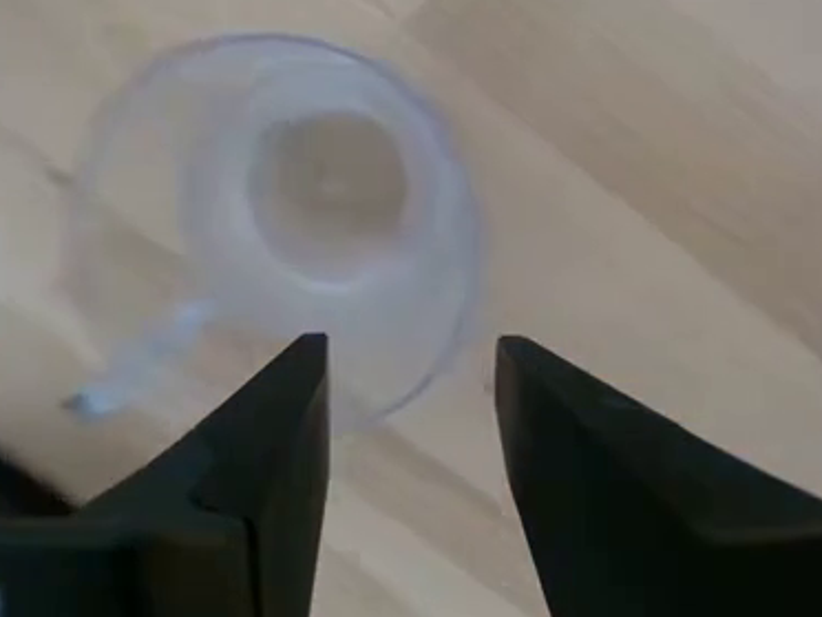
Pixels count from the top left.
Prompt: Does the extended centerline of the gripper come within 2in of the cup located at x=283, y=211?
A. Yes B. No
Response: A. Yes

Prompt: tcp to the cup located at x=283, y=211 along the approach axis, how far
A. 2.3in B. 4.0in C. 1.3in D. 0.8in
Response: B. 4.0in

